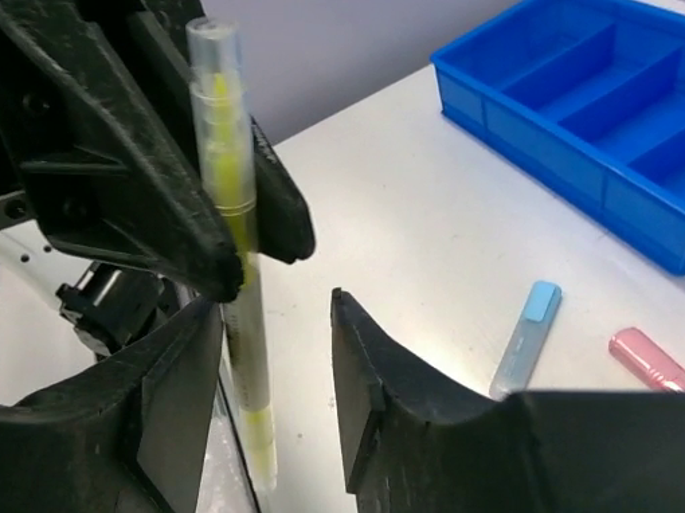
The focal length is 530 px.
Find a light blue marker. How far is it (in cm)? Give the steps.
Position in the image: (525, 336)
Opposite edges: (512, 336), (541, 348)
Size in the image = sqrt((541 - 512)^2 + (348 - 336)^2) = 31 px
Physical size ≈ 2.5 cm
Distance = focal length * physical size / size in the image = 530 * 2.5 / 31 = 42.7 cm
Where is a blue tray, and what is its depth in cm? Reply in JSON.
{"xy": [566, 159], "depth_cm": 48.4}
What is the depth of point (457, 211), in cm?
56.4
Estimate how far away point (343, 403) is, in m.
0.107
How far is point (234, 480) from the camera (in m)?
0.450
